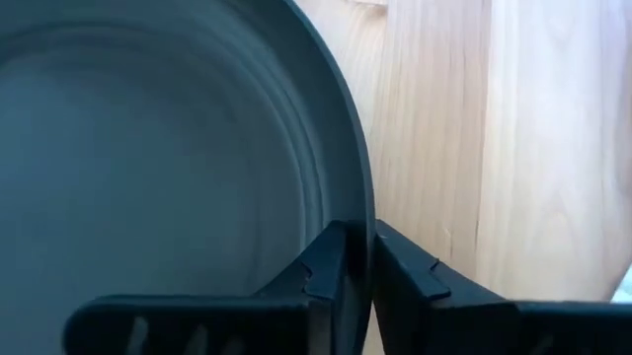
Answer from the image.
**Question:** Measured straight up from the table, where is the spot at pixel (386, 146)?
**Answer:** Its height is 0.0 cm.

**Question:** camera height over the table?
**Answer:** The camera is at 12.9 cm.

